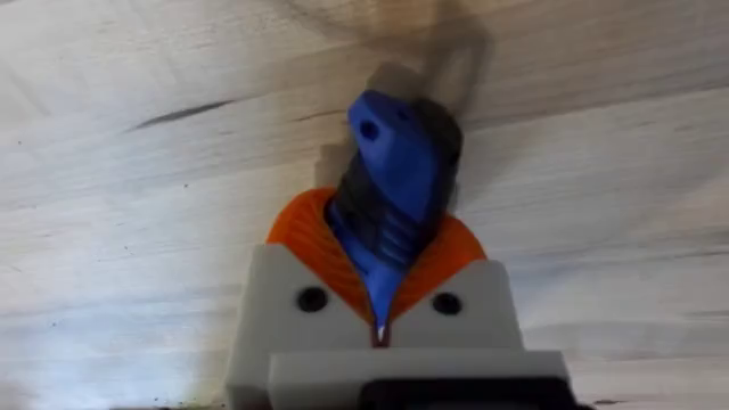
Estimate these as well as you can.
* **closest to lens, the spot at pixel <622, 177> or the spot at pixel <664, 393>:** spot at pixel <622, 177>
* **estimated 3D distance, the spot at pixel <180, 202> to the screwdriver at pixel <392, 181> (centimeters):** 12.6
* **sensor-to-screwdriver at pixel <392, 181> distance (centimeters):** 17.6
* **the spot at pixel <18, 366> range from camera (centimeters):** 36.4
